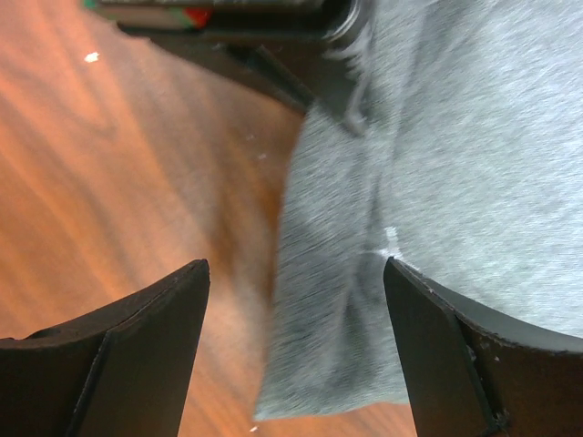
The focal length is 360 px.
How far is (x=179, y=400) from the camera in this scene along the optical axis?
0.372 ft

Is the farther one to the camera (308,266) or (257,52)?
(308,266)

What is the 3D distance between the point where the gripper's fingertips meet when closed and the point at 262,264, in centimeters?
3.2

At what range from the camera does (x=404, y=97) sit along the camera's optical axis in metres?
0.158

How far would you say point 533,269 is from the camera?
17.5 centimetres

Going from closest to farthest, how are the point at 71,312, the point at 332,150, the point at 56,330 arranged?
1. the point at 56,330
2. the point at 332,150
3. the point at 71,312

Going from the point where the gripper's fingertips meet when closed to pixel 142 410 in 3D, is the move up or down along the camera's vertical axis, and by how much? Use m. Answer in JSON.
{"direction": "down", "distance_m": 0.028}

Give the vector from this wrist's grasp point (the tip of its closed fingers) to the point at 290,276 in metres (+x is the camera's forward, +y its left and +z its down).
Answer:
(0.024, 0.003, 0.007)

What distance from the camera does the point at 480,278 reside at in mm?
176

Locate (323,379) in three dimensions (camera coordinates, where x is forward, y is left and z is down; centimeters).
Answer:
(18.7, -1.3, 8.1)

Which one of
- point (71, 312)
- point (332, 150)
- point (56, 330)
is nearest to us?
point (56, 330)

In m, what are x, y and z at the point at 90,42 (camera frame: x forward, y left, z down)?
(0.156, 0.092, -0.080)

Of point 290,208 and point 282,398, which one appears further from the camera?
point 282,398

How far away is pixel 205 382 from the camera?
0.192 metres

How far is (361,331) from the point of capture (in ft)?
0.600

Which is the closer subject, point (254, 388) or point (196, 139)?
point (196, 139)

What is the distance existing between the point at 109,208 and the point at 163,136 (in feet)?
0.147

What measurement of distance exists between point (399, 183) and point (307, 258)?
5.6 cm

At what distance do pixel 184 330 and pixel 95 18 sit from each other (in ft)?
0.456

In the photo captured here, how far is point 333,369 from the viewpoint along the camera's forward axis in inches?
7.34

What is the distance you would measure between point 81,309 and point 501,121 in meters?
0.224

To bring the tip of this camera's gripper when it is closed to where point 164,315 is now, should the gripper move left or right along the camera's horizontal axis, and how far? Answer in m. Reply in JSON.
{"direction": "left", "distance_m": 0.036}

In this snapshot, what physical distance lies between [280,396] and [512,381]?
15.1 cm

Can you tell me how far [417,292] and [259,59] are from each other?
78 mm

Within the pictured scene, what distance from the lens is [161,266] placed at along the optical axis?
7.00 inches

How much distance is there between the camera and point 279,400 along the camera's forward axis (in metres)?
0.190

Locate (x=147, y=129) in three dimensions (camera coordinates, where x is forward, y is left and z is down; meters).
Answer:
(0.164, 0.070, -0.043)
